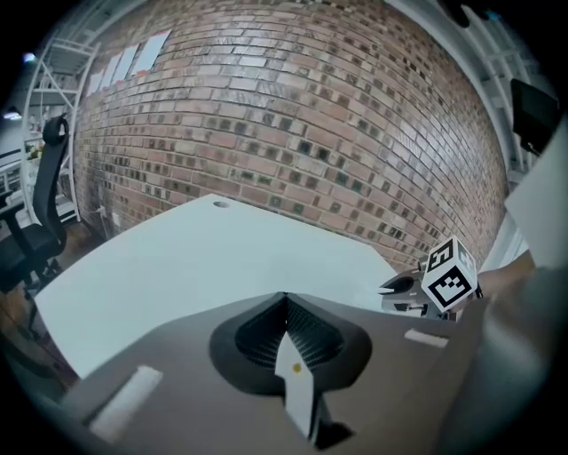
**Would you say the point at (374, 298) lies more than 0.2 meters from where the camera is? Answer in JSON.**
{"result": true}

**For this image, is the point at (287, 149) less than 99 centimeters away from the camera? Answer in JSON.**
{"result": true}

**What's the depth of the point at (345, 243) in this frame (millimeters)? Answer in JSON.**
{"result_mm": 522}

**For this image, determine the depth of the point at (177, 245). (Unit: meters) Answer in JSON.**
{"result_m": 0.21}

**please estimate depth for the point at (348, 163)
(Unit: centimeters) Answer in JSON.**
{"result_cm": 48}

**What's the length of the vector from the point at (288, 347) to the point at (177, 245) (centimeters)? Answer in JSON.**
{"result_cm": 25}

